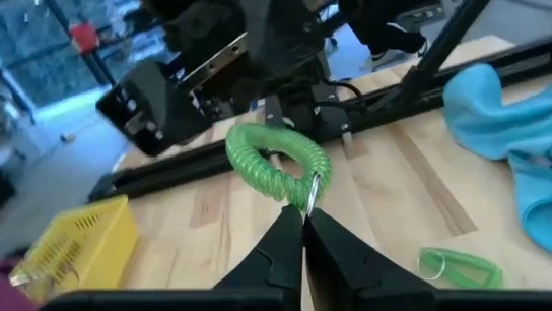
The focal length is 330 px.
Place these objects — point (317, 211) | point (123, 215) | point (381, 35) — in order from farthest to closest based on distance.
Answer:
1. point (381, 35)
2. point (123, 215)
3. point (317, 211)

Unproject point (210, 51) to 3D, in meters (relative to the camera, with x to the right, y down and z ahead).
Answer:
(-0.043, -0.068, 0.217)

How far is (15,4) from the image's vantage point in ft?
13.47

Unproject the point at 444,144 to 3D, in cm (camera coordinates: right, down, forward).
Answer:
(20.3, -1.3, 39.4)

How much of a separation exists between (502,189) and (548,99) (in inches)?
4.43

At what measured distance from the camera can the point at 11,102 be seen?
4574 millimetres

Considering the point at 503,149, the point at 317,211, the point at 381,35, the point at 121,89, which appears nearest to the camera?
the point at 317,211

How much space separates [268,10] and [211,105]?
0.285 ft

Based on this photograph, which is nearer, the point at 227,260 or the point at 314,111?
the point at 227,260

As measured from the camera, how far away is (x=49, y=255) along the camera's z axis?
41.3cm

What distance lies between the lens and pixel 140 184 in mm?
542

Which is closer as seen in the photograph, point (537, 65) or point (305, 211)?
point (305, 211)

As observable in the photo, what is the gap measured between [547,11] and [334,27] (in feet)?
10.35

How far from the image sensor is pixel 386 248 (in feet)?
1.00

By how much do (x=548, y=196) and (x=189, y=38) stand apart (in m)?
0.31

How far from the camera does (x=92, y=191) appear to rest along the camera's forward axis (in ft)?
1.83

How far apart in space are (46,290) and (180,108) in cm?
19.3

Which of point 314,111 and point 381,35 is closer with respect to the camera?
point 314,111

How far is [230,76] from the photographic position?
227mm

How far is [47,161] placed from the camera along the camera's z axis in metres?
3.63

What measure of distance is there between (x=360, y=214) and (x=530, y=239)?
14.5cm

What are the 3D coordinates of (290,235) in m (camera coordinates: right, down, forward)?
(0.004, 0.020, 0.082)

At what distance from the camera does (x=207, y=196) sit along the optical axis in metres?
0.47
